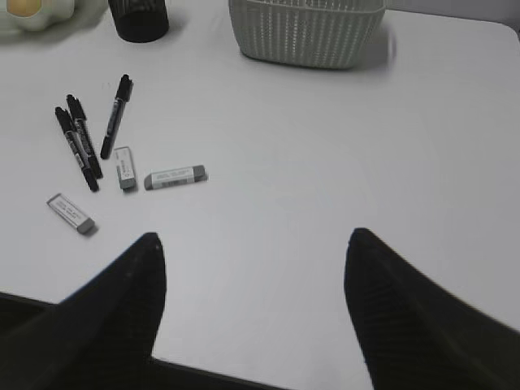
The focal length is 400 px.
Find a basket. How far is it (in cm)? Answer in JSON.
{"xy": [304, 32], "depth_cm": 49.6}
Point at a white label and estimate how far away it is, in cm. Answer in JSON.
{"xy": [181, 176], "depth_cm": 40.8}
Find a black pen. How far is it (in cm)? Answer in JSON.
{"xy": [125, 84], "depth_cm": 49.8}
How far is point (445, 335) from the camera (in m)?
0.069
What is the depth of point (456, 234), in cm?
38.7
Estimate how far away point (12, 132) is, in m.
0.455
